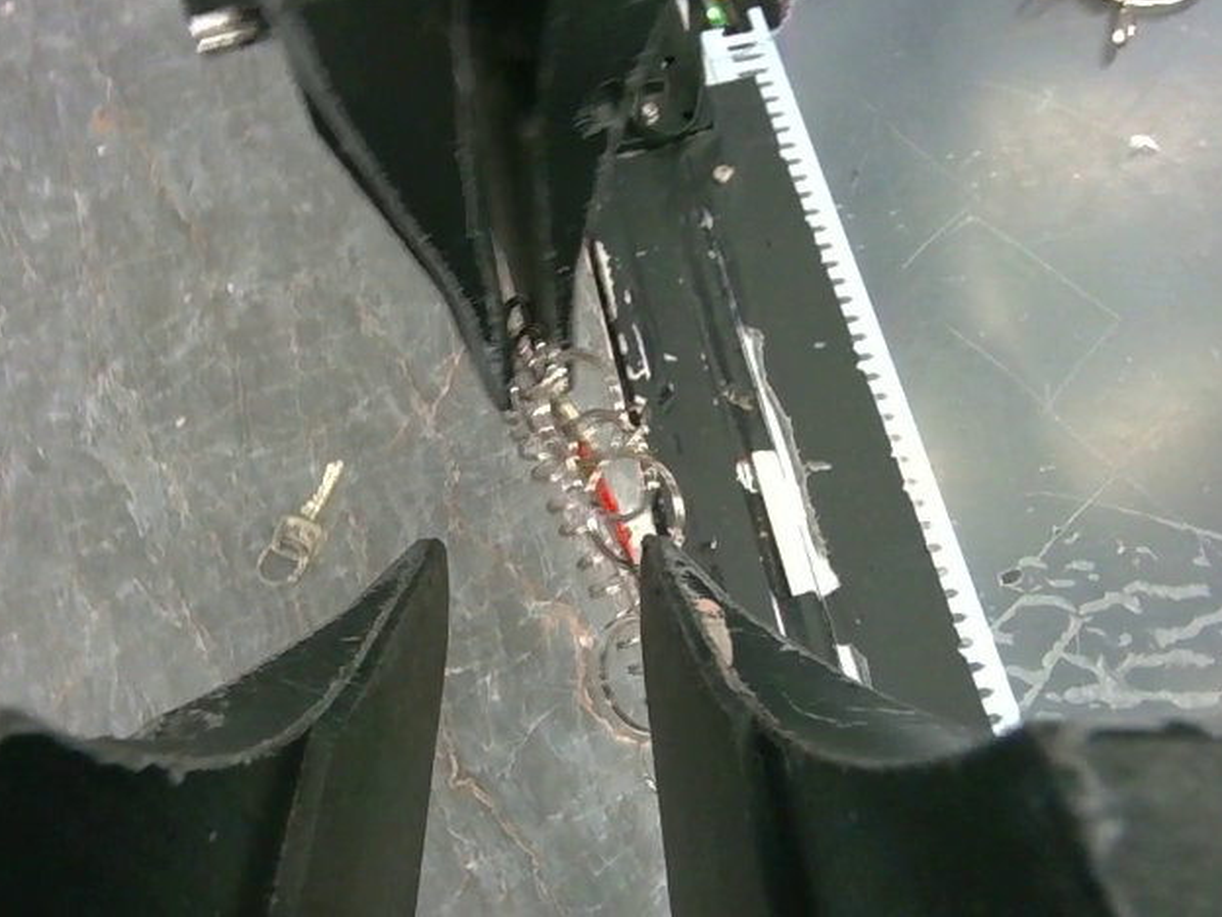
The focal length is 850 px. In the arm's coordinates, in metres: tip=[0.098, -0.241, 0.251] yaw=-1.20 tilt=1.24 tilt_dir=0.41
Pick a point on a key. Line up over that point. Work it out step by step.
Key: pixel (298, 535)
Spot straight below the gripper: (606, 680)
Offset right in the picture ≈ -0.146 m
Offset up in the picture ≈ 0.070 m
Picture right, in the arm's axes = (cos(yaw), sin(yaw)) = (cos(-1.20), sin(-1.20)) = (0.362, -0.932)
Picture up, in the arm's axes = (-sin(yaw), cos(yaw)) = (0.932, 0.362)
Move = offset right × picture right + offset up × picture up = -0.146 × (0.362, -0.932) + 0.070 × (0.932, 0.362) = (0.012, 0.161) m
Goal = tip + move = (0.098, -0.241) + (0.012, 0.161) = (0.110, -0.080) m
Length of the move = √(0.012² + 0.161²) = 0.161 m
Lined up to begin with (within 0.02 m)? 0.161 ≥ 0.02, so no
